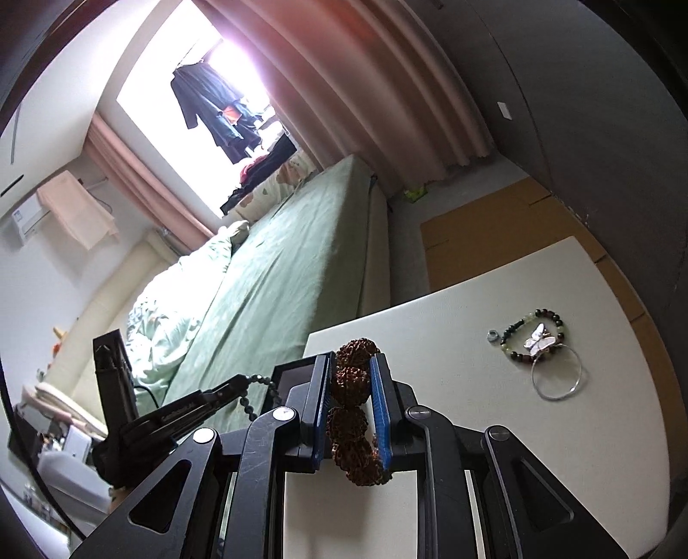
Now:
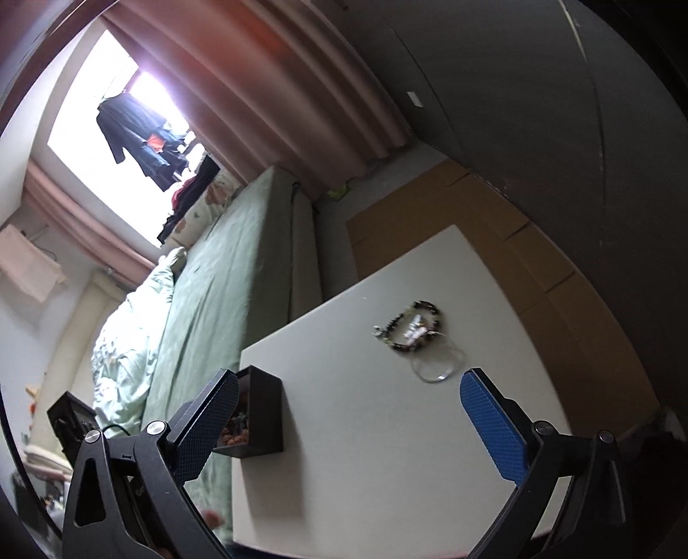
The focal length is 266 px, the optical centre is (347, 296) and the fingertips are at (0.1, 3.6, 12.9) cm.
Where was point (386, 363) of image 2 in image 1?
[499, 372]
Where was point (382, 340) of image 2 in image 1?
[498, 346]
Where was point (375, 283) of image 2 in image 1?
[483, 285]
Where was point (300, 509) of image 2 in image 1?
[360, 533]
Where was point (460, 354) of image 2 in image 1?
[584, 373]
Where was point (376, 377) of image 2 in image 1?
[488, 387]
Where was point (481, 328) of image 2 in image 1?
[604, 348]
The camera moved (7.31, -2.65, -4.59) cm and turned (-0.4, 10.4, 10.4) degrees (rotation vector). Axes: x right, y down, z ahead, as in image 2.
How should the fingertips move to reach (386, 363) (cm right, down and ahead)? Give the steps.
In image 1: (499, 372)
Lens distortion: too large to triangulate
Depth by eye: about 28.7 cm
Right of the camera: about 4.3 cm
Down from the camera: about 7.4 cm
From the fingertips = (right, down, depth) - fingertips = (4.3, 7.4, 28.7) - (0.1, 3.6, 12.9) = (4.2, 3.8, 15.8) cm
Between the fingers? no
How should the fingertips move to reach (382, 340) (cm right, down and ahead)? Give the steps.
In image 1: (498, 346)
Lens distortion: too large to triangulate
Depth by eye: about 30.6 cm
Right of the camera = (x - centre x) * depth / focal length = (382 - 347) * 30.6 / 266 = 4.0 cm
Down from the camera = (y - centre y) * depth / focal length = (340 - 296) * 30.6 / 266 = 5.1 cm
From the fingertips = (right, down, depth) - fingertips = (4.0, 5.1, 30.6) - (0.1, 3.6, 12.9) = (3.9, 1.5, 17.7) cm
Between the fingers? no
